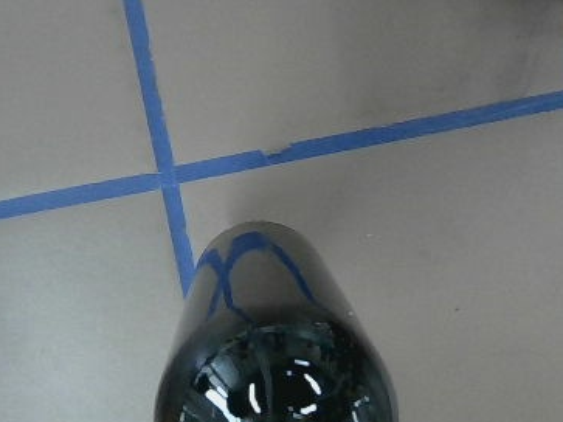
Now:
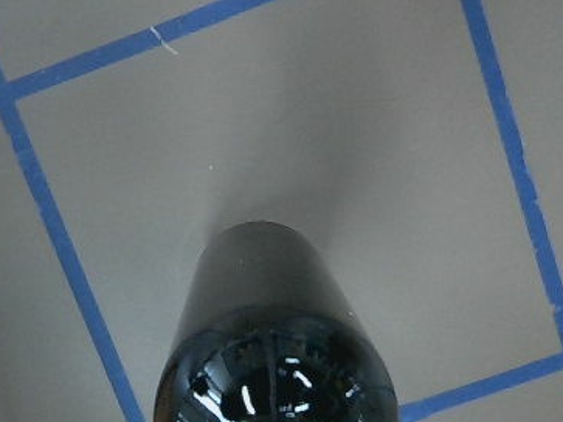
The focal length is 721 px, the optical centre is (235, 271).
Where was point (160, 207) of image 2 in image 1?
out of view
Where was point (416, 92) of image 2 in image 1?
[126, 315]
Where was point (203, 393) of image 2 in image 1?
moved
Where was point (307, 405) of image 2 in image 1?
moved
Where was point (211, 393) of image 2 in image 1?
moved
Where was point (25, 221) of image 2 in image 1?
out of view
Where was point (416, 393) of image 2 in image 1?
out of view
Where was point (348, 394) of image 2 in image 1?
moved
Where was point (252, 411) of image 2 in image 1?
moved
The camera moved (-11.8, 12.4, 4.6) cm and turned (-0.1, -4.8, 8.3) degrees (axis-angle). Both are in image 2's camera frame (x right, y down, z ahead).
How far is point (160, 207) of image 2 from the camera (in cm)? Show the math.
Match in image 1: out of view, so can't triangulate
Estimated depth: about 38.4 cm
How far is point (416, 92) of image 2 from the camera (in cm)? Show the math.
Match in image 1: (126, 315)
Lens distortion: small
Corrected for the turn = (126, 315) rotated by (0.1, 4.8, -8.3) degrees = (194, 324)
Parallax in y = 324 - 92 = 232 px
Pixels from centre = 324 - 271 = 53 px
Depth = (focal length * move down - pixels from centre * move ahead) / parallax = (721 * 12.4 - 53 * 4.6) / 232 = (8940.4 - 243.8) / 232 = 8696.6 / 232 = 37.5 cm
